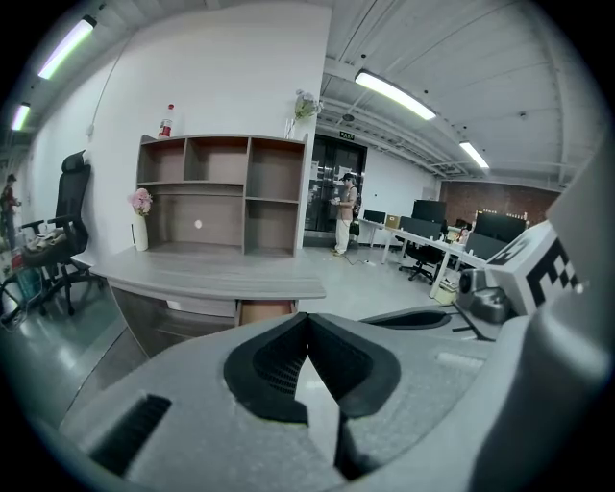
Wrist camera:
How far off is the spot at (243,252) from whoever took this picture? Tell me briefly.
Looks like 2.2 ft.

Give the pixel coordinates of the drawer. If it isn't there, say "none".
(264,310)

